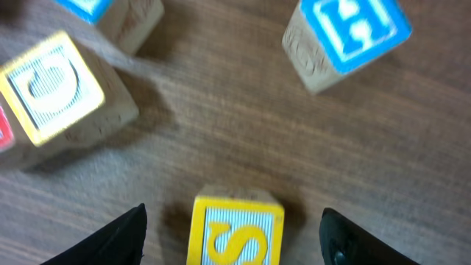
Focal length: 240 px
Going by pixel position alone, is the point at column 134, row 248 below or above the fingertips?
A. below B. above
A
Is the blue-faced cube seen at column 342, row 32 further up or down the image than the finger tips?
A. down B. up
B
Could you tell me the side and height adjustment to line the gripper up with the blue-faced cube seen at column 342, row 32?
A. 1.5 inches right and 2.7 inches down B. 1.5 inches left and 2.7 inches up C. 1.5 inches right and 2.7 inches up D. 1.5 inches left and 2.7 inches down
C
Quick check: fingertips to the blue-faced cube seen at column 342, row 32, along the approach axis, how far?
0.7 inches.
